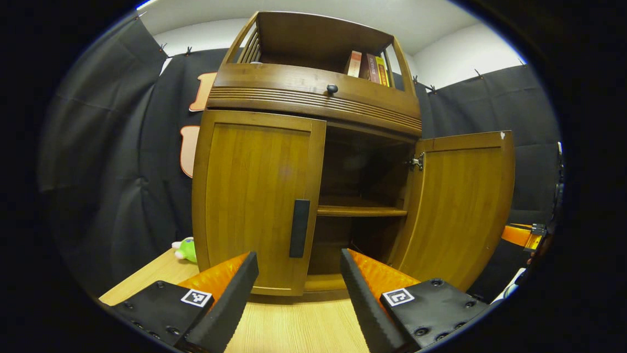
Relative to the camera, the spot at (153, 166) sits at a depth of 66.8 centimetres.
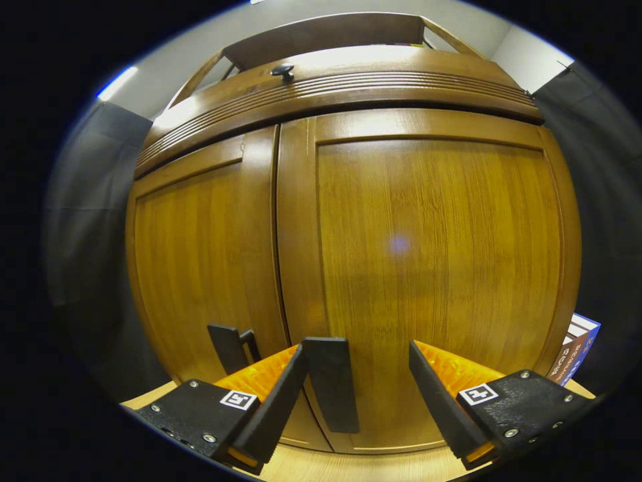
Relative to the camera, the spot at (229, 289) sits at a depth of 16.7 centimetres.
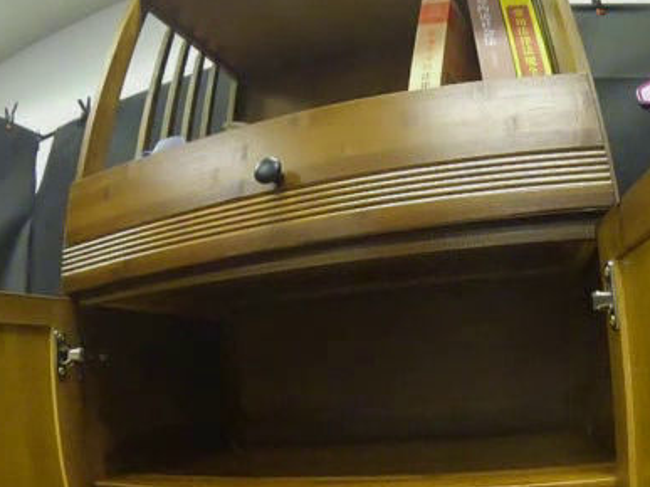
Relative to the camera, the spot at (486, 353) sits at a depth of 65.8 centimetres.
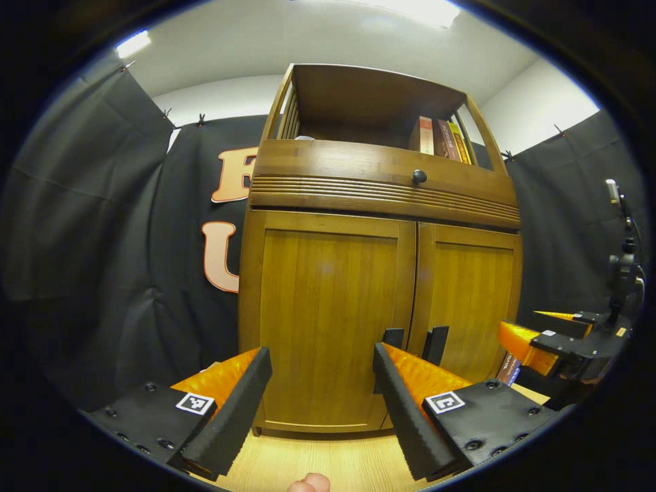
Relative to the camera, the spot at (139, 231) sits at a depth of 66.3 centimetres.
